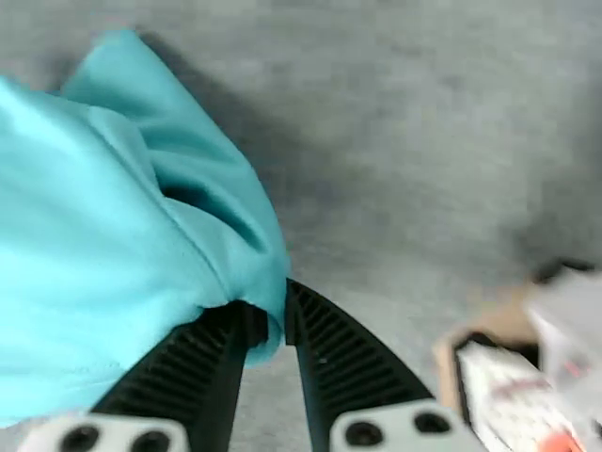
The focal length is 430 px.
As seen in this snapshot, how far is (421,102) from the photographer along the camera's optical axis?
194 millimetres

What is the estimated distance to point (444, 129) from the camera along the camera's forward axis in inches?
7.73

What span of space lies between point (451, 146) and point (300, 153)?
69mm

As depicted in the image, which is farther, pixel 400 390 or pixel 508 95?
pixel 508 95

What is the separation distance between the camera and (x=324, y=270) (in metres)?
0.209

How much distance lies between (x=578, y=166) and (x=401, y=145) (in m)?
0.083

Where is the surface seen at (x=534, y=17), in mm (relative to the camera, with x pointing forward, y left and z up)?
(187, -107, 89)

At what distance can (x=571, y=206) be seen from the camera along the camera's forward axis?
0.203 metres

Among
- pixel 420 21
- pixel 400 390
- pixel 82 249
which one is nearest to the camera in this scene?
pixel 400 390

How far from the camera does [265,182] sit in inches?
7.90

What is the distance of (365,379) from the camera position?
9.0 cm

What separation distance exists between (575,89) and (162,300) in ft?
0.650

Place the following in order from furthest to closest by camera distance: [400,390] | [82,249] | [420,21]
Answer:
[420,21]
[82,249]
[400,390]

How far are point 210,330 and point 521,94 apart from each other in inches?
6.81

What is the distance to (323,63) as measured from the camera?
0.189 metres

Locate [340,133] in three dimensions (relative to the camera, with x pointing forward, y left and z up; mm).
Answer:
(196, -23, 41)

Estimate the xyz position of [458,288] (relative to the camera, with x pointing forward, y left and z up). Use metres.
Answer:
(0.212, -0.083, -0.033)

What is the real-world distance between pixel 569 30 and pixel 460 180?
79 millimetres

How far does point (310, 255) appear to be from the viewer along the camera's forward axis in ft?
0.683

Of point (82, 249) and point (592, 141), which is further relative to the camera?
point (592, 141)

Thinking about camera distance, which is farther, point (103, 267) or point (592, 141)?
point (592, 141)

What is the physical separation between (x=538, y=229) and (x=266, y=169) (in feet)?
0.435

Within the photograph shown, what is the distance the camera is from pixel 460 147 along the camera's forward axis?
0.198 metres
